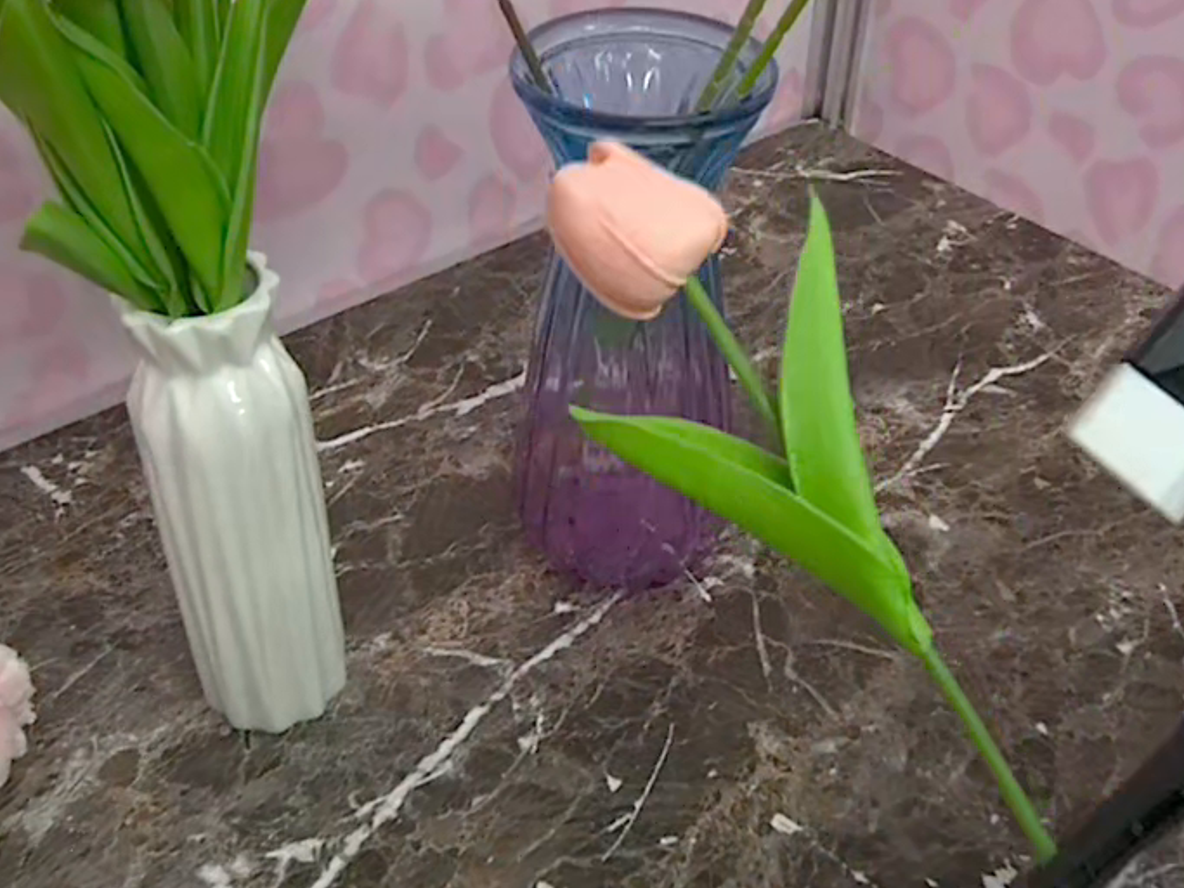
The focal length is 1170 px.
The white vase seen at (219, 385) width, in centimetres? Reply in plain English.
Edge to edge, the white vase seen at (219, 385) spans 5.7 centimetres.
